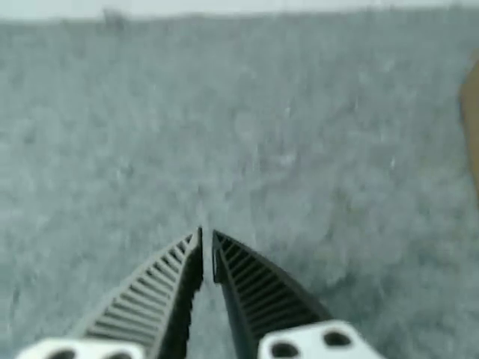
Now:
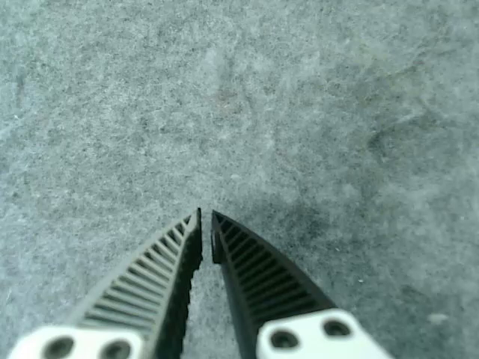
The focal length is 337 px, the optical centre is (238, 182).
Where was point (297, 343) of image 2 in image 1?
on the gripper
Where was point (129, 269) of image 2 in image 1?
on the gripper
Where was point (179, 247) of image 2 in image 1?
on the gripper
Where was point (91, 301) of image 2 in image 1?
on the gripper
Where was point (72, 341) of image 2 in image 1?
on the gripper
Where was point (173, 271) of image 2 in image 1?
on the gripper
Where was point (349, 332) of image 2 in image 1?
on the gripper
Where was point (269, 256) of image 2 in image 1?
on the gripper
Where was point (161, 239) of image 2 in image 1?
on the gripper
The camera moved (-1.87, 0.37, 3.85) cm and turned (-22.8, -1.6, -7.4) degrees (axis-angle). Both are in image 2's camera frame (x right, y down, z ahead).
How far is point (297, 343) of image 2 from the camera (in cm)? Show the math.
Same point in image 1: it moves with the camera, so can't triangulate
Depth by eye: about 7.2 cm
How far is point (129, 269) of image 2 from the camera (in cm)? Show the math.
Same point in image 1: it moves with the camera, so can't triangulate
Depth by eye: about 10.1 cm
